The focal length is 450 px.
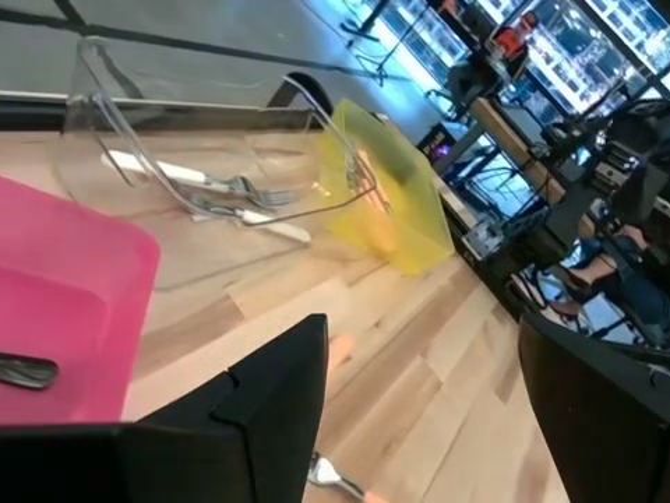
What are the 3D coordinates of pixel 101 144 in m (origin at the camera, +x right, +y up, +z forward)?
(-0.167, 0.077, 0.343)

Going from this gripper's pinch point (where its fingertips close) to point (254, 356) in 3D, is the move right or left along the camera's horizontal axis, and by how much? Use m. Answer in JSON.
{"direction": "left", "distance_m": 0.036}

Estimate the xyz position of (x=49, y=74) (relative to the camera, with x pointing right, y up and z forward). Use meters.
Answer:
(-0.983, 0.613, 1.675)

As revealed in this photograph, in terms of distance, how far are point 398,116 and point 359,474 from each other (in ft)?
11.81

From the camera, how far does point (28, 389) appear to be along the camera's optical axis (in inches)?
10.87

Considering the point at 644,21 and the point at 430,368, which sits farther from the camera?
the point at 644,21

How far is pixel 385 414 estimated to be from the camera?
1.422ft

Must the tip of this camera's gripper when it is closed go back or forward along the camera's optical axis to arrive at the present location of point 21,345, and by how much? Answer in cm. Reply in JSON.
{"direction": "forward", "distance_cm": 18.2}

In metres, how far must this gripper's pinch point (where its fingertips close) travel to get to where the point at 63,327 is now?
0.28

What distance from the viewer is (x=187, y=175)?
0.43 meters

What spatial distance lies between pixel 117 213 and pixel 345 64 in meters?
3.63

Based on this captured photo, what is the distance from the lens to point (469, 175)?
304.7cm

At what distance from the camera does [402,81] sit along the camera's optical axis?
4.47 meters

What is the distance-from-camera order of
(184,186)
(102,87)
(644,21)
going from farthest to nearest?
(644,21) → (184,186) → (102,87)

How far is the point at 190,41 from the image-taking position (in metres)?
2.42

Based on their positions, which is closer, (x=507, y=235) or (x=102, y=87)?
(x=102, y=87)

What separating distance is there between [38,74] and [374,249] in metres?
1.60

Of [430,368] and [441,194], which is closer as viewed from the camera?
[430,368]

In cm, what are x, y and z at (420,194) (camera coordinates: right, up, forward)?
(14.3, 9.3, 73.6)

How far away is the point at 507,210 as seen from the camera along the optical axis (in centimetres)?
300.2

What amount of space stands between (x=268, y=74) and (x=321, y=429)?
2681 millimetres

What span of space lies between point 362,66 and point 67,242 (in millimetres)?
3988

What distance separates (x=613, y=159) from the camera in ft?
1.43

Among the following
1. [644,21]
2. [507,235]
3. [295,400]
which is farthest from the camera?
[644,21]

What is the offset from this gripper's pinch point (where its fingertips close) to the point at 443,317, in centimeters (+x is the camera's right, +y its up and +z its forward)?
(12.8, -7.1, 50.2)

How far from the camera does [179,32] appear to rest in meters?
2.40

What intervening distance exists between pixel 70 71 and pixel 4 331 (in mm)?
1787
